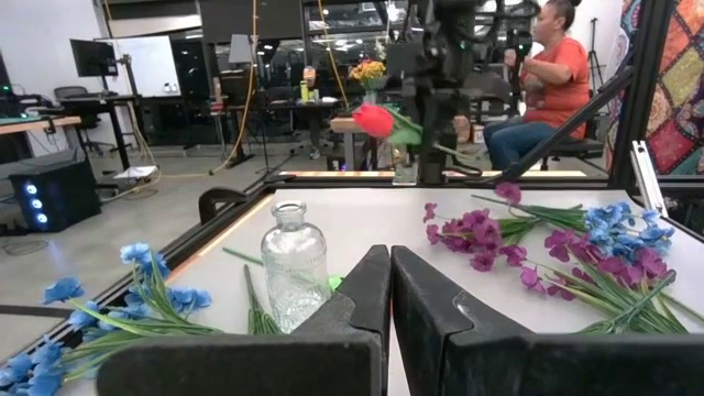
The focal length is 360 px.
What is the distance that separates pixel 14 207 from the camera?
277.6 centimetres

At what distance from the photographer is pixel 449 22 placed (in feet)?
1.343

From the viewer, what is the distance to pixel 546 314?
1.223ft

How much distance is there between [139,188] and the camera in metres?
3.817

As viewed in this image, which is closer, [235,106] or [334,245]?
[334,245]

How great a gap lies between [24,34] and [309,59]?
9.573ft

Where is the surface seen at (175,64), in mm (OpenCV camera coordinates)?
(-2352, -1792, 4616)

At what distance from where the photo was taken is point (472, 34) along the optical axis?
1.339 ft

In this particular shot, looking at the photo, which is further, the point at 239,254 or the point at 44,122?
the point at 44,122

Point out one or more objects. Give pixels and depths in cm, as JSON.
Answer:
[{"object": "vase", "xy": [294, 274], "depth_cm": 34.6}]

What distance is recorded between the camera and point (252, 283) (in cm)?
45.8

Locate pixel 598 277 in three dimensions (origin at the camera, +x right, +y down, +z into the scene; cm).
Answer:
(26.8, 8.4, 38.8)

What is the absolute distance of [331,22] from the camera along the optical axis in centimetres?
440.7

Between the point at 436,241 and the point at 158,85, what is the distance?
5241 millimetres

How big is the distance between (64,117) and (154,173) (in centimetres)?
108.8

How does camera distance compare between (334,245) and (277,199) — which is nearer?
(334,245)

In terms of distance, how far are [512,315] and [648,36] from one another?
0.582 metres

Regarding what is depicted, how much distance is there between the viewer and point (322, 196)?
0.755 meters
